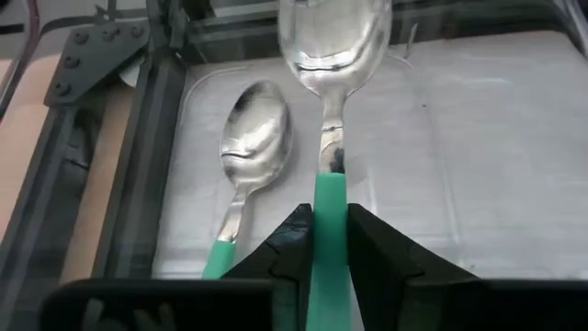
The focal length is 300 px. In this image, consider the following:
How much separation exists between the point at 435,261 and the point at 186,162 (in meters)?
0.147

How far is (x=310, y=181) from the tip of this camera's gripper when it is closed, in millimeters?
51

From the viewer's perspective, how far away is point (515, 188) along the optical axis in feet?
0.479

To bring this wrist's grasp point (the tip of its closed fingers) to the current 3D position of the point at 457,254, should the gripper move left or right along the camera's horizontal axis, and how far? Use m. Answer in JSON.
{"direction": "right", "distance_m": 0.065}

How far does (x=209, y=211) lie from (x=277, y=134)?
2.20 inches

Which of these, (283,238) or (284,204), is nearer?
(283,238)

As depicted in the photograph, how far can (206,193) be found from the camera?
0.165 metres

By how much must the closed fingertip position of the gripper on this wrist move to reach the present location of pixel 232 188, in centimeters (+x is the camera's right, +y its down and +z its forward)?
(-4.5, -0.8, 5.5)

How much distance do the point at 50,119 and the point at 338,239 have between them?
0.203 m

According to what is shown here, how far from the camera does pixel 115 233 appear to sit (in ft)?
0.487

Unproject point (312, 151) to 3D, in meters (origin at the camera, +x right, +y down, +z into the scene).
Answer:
(0.009, -0.009, 0.166)

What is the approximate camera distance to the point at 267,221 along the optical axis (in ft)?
0.507

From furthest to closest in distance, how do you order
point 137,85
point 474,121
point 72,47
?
point 72,47, point 137,85, point 474,121

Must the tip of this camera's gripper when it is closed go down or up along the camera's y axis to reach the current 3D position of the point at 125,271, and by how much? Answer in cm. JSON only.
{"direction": "down", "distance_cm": 3.1}

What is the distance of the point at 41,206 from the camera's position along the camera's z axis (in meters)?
0.164

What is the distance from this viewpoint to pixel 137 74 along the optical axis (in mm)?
190

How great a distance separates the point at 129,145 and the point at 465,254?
184mm

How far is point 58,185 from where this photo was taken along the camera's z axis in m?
0.170

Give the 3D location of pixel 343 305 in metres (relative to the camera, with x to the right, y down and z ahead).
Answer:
(0.014, 0.042, 0.090)

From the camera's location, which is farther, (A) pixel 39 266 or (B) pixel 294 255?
(A) pixel 39 266

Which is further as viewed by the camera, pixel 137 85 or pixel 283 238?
pixel 137 85

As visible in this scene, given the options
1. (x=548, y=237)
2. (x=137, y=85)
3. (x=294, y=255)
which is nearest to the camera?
(x=294, y=255)

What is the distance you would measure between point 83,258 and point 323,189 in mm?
136

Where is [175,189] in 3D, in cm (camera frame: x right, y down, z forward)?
(-6.9, 1.2, 16.9)

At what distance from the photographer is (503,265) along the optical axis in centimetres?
13.4

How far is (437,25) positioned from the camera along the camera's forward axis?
0.176 meters

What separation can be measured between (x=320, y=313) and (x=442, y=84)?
14.7 centimetres
